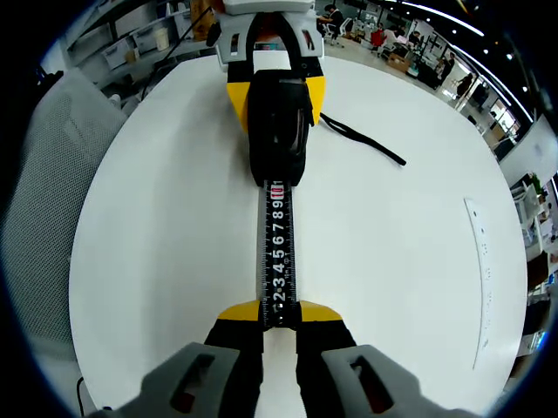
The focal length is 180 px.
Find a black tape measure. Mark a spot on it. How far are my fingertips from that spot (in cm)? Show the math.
Where the fingertips would meet: at (287, 300), depth ≈ 12.5 cm
Black tape measure: at (280, 308), depth ≈ 11.0 cm
Ahead = object depth − fingertip depth = 11.0 − 12.5 = -1.5 cm
Right of the fingertips ≈ -0.5 cm
Down from the fingertips ≈ -0.1 cm
Distance = √(ahead² + right² + down²) = √((-1.5)² + (-0.5)² + (-0.1)²) = 1.6 cm
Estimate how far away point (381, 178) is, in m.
0.176
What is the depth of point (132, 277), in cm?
11.7
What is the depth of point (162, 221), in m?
0.140
